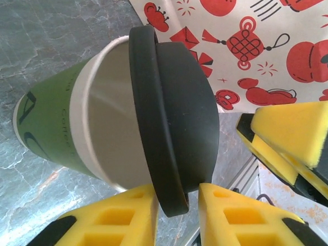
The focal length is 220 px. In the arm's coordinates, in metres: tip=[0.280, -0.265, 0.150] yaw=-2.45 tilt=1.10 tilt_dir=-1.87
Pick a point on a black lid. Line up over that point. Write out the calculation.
Black lid: pixel (178, 128)
Going straight down, the gripper lands at: (26, 165)
Error right in the image ≈ -0.018 m (measured in the arm's xy plane; from this camera angle, the point appears right of the landing spot)
Error up in the image ≈ 0.029 m
Image right, in the arm's axes = (cos(yaw), sin(yaw)) = (cos(-2.45), sin(-2.45)) = (-0.770, -0.638)
Image up, in the arm's axes = (-sin(yaw), cos(yaw)) = (0.638, -0.770)
Move = error right × image right + error up × image up = -0.018 × (-0.770, -0.638) + 0.029 × (0.638, -0.770) = (0.032, -0.011) m
Goal = tip + move = (0.280, -0.265) + (0.032, -0.011) = (0.312, -0.276) m
Length of the move = √(0.032² + (-0.011)²) = 0.034 m
Lined up to begin with (within 0.02 m)? 0.034 ≥ 0.02, so no
